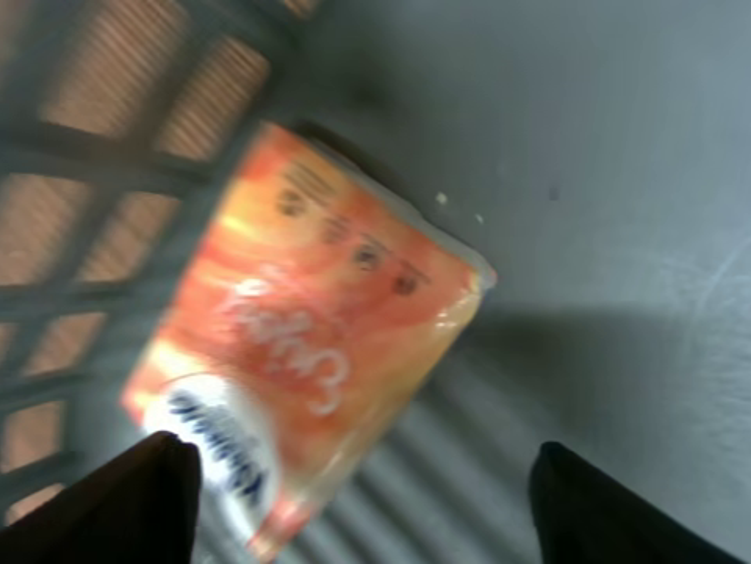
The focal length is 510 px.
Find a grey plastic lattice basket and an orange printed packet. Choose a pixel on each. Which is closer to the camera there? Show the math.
Grey plastic lattice basket: at (0, 141), depth ≈ 7.6 cm
Orange printed packet: at (313, 339), depth ≈ 9.7 cm
Depths: 7.6 < 9.7
Closer: grey plastic lattice basket
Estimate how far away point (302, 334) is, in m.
0.097
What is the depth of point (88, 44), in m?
0.075
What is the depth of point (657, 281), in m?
0.099
